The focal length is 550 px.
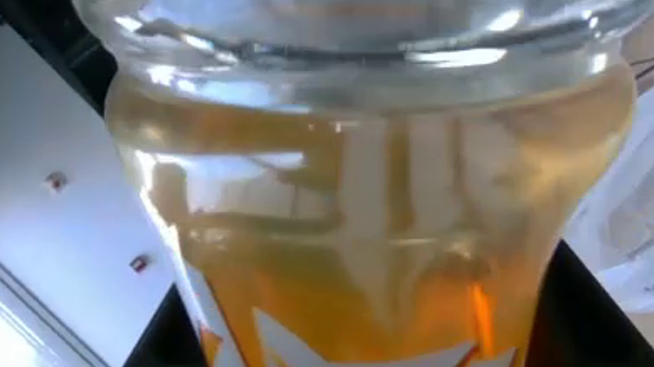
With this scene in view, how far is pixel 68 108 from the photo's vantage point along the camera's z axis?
329.7cm

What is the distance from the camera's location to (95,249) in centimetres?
329.3

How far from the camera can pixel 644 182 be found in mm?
583

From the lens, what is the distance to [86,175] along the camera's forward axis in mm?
3291
